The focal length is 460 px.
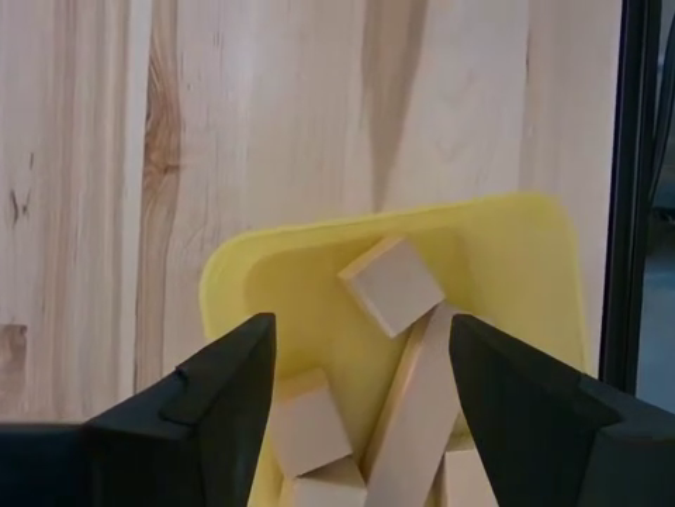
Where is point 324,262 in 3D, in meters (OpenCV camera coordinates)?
(-0.006, 0.004, 0.204)

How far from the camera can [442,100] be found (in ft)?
0.702

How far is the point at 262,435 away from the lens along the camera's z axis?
0.092 meters

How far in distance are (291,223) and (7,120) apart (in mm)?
123

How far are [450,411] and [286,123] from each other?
14.6 cm

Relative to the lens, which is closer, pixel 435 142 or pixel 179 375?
pixel 179 375

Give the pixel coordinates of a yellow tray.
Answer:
(518, 268)

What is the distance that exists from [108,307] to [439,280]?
0.479 ft

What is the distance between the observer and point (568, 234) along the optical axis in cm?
15.4

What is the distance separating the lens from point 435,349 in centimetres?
19.7

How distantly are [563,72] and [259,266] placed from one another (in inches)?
6.88

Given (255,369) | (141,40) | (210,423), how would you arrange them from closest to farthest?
1. (210,423)
2. (255,369)
3. (141,40)

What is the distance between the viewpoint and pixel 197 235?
0.196 meters

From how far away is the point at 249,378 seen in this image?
0.263ft

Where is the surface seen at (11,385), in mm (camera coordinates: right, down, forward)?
(-135, 55, 184)

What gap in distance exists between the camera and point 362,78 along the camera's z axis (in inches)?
8.16

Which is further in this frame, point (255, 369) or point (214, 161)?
point (214, 161)

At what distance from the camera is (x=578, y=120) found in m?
0.227
